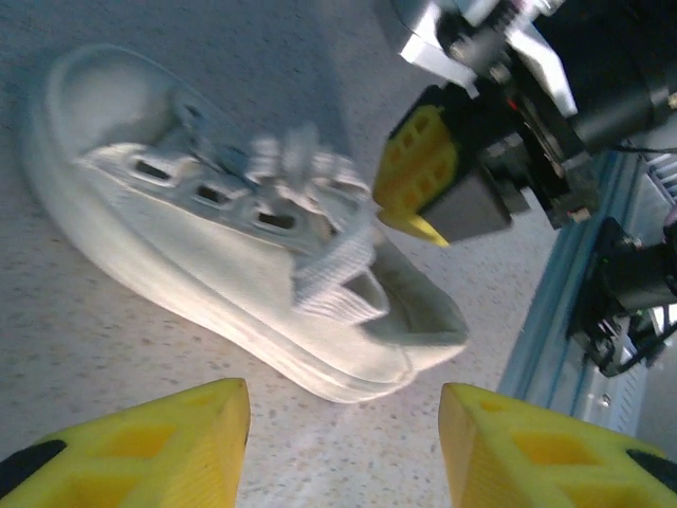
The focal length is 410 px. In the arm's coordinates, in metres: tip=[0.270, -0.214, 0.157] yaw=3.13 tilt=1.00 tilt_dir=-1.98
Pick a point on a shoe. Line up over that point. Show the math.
Shoe: at (250, 238)
Going straight down, the gripper lands at: (197, 419)
Error right in the picture ~ -0.004 m
Error up in the picture ~ 0.071 m
Picture right, in the arm's axes = (cos(yaw), sin(yaw)) = (cos(3.13), sin(3.13)) = (-1.000, 0.012)
Picture up, in the arm's axes = (-sin(yaw), cos(yaw)) = (-0.012, -1.000)
Move = error right * picture right + error up * picture up = -0.004 * (-1.000, 0.012) + 0.071 * (-0.012, -1.000) = (0.003, -0.071) m
New position = tip + move = (0.270, -0.214) + (0.003, -0.071) = (0.273, -0.285) m
Length of the move = sqrt(0.003**2 + (-0.071)**2) = 0.071 m
Already lined up (within 0.02 m)? 0.071 >= 0.02, so no
